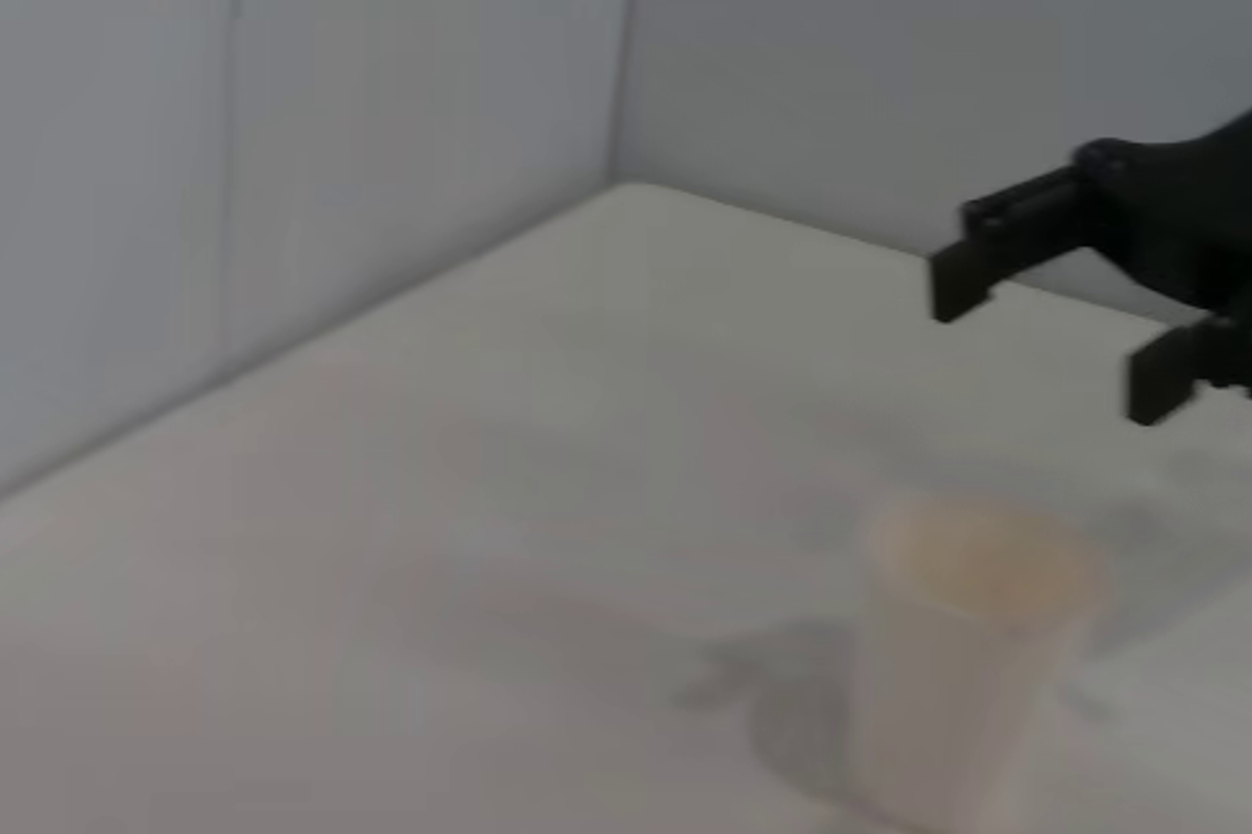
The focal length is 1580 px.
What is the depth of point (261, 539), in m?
0.549
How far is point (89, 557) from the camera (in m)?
0.521
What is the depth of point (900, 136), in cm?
93.0
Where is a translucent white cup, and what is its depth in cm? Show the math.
Position in the image: (926, 692)
Edges: (961, 832), (987, 508)
Apparent span = sqrt((987 - 961)^2 + (832 - 508)^2) = 325 px
Actual span ≈ 9.6 cm
Distance = focal length * actual span / apparent span = 1580 * 9.6 / 325 = 46.7 cm
